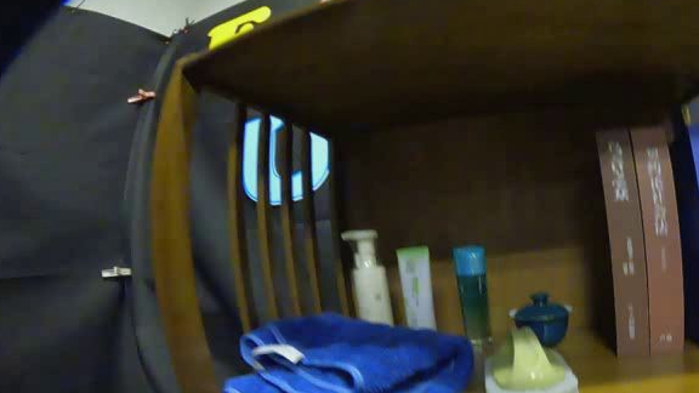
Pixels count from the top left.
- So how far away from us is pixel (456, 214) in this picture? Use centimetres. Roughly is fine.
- Approximately 56 centimetres.
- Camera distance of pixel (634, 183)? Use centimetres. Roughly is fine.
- Approximately 32 centimetres.
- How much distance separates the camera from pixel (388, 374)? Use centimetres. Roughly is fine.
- Approximately 26 centimetres.
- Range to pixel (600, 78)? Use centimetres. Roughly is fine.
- Approximately 41 centimetres.
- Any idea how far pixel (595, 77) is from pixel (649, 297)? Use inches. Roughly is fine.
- Approximately 12 inches.
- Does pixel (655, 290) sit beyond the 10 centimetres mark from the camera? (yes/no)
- Yes.
